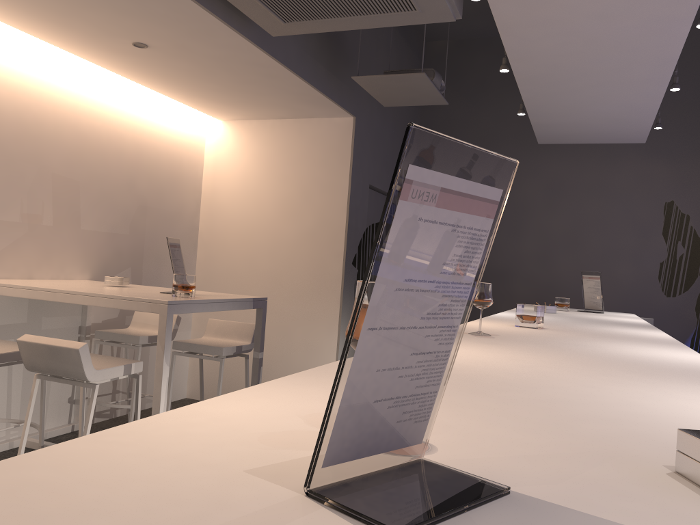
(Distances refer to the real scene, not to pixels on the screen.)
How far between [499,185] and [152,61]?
397 cm

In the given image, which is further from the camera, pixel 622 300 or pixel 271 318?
pixel 622 300

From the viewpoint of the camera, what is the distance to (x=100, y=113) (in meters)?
4.48

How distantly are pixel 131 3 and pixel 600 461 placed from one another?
127 inches

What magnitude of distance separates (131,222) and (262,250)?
114cm

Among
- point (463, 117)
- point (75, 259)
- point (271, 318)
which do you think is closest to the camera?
point (75, 259)

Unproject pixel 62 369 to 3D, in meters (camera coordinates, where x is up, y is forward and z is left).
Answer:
(-0.51, 2.88, 1.36)

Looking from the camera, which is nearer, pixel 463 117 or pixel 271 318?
pixel 271 318

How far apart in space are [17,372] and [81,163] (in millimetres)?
1502

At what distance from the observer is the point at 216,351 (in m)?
3.92

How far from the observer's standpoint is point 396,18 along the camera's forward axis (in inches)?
121

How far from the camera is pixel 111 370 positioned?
2978 millimetres

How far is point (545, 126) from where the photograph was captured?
499 cm

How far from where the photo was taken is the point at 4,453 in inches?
150

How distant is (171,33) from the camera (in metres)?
3.51

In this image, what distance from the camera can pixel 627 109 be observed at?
4365mm

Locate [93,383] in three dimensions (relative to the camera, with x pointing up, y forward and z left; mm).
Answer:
(-584, 2917, 1235)

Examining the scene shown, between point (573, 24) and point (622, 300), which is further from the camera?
point (622, 300)

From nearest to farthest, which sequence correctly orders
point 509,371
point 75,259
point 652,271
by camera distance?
1. point 509,371
2. point 75,259
3. point 652,271

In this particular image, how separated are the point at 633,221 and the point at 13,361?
5586 mm

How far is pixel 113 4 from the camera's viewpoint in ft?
10.4

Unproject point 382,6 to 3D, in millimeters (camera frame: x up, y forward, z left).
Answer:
(1370, 3243, -174)

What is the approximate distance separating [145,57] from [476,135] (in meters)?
3.91
